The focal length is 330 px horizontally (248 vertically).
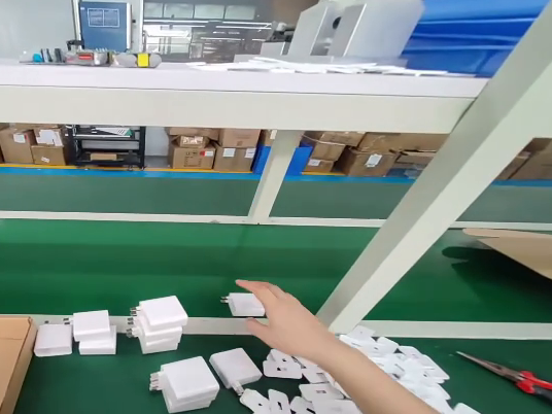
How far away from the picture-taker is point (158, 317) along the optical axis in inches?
14.83

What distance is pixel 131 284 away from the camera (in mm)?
1079

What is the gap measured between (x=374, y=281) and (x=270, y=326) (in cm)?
16.3

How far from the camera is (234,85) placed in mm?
304

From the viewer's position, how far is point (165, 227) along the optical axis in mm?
980

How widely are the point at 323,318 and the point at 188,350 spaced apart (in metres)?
0.229

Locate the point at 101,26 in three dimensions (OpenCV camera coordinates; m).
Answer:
(-1.272, -1.801, 2.419)

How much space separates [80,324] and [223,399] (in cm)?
23.2

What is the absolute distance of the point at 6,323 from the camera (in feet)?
1.086

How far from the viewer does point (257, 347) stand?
49.2 cm

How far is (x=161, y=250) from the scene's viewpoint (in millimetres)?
1024

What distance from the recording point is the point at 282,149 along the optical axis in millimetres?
823

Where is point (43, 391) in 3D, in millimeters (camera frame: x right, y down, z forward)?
(-283, 317, 316)

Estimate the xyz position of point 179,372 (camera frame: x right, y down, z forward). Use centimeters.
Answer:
(-9.7, 24.5, 32.8)

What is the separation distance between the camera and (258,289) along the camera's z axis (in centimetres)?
45.9
